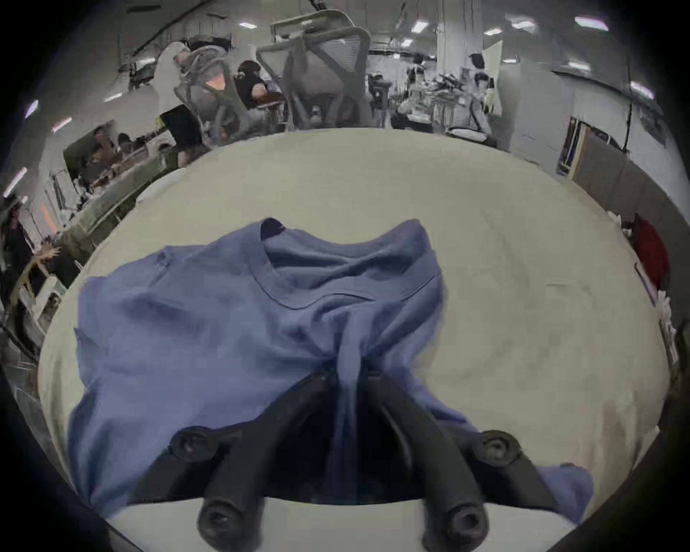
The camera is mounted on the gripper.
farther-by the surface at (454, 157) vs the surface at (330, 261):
26 cm
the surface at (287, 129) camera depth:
96 cm
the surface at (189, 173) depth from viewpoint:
47 cm
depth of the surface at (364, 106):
76 cm
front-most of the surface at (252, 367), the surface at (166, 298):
the surface at (252, 367)
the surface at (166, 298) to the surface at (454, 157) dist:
60 cm
